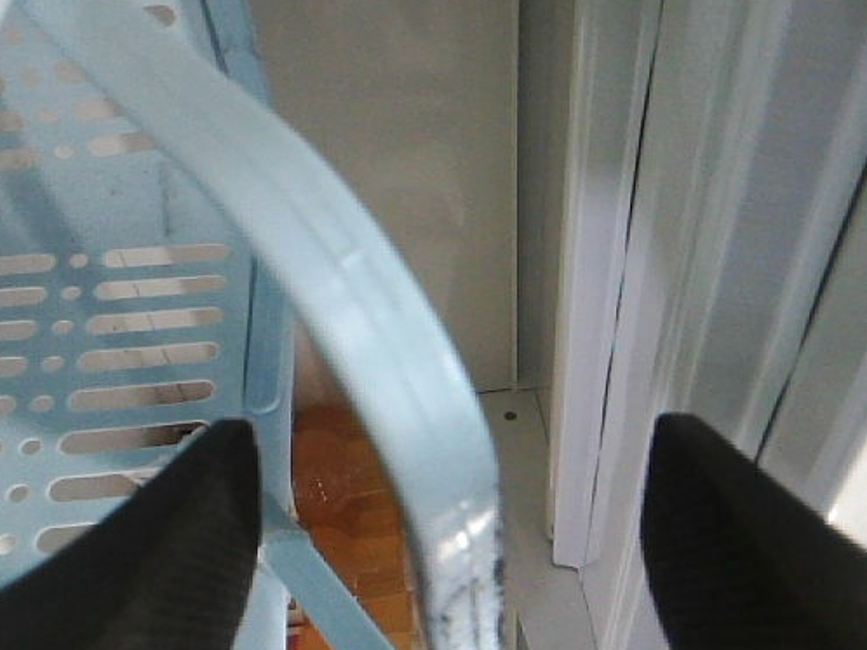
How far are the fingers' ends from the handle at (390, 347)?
37 millimetres

